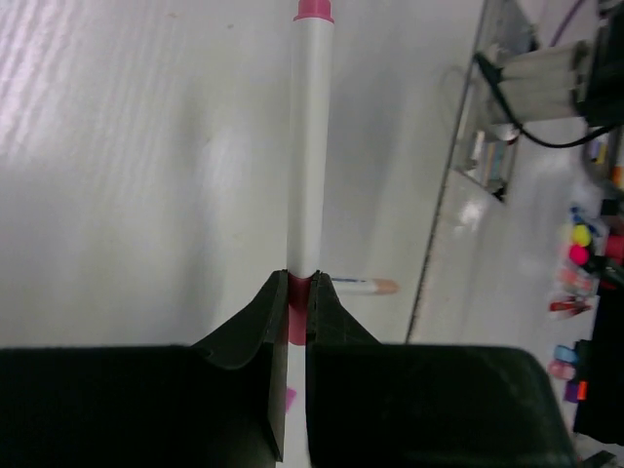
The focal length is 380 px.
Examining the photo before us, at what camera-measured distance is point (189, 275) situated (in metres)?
0.21

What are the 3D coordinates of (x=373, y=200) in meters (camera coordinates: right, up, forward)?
(0.046, 0.027, 0.304)

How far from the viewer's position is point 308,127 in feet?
0.41

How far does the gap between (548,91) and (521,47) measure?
0.388 feet

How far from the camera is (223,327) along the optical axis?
0.09 meters

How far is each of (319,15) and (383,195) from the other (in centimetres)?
20.7

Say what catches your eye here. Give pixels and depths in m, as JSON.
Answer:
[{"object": "thin white pen", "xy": [310, 146], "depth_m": 0.126}]

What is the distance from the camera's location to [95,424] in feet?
0.10

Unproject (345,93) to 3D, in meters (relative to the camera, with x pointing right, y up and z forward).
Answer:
(0.021, 0.101, 0.273)

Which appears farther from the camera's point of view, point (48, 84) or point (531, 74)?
point (531, 74)

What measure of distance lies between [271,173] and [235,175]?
0.083 feet

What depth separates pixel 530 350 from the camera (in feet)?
1.80

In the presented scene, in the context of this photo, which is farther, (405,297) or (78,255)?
(405,297)

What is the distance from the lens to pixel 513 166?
451mm

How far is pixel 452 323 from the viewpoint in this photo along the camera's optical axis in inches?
15.66

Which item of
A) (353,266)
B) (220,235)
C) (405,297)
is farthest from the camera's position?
(405,297)

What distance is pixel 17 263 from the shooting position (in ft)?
0.53

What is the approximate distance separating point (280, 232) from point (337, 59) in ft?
0.42
